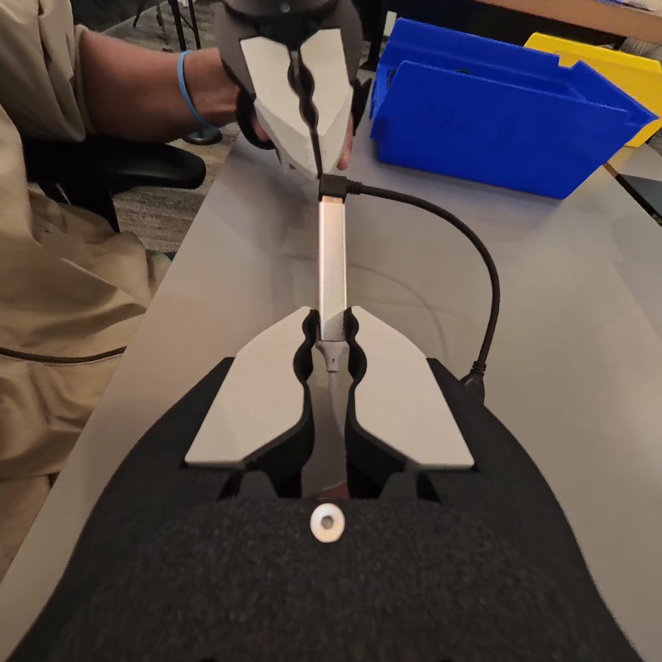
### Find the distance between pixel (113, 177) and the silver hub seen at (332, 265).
36 cm

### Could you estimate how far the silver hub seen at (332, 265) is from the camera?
15 cm

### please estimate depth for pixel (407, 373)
9 cm

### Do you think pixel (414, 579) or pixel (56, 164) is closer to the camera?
Pixel (414, 579)

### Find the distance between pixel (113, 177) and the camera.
34 cm

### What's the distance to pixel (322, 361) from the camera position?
20 cm

